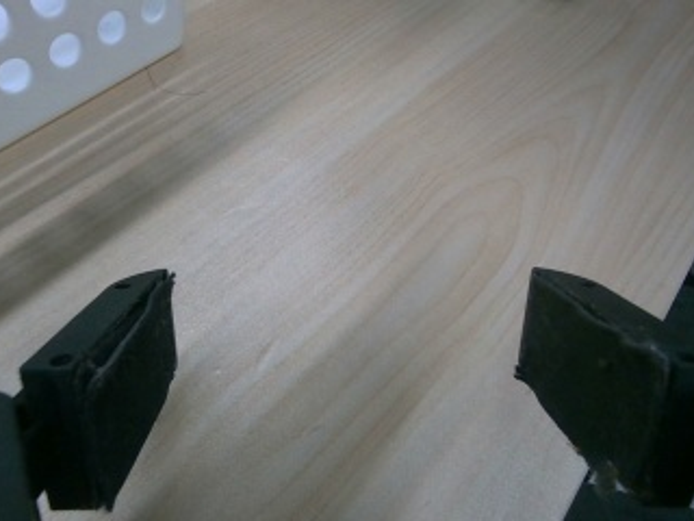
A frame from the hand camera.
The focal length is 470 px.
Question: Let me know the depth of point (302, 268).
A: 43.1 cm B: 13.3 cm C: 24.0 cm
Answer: B

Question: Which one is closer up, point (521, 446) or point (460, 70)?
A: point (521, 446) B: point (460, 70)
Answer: A

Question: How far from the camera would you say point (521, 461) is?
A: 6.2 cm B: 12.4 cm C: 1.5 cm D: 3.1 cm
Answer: B

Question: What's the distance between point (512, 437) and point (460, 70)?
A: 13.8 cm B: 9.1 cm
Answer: A

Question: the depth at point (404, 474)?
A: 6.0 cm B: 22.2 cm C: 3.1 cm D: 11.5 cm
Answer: D

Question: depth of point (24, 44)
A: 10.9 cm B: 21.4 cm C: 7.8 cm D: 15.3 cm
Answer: A

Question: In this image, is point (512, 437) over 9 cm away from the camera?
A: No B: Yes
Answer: B

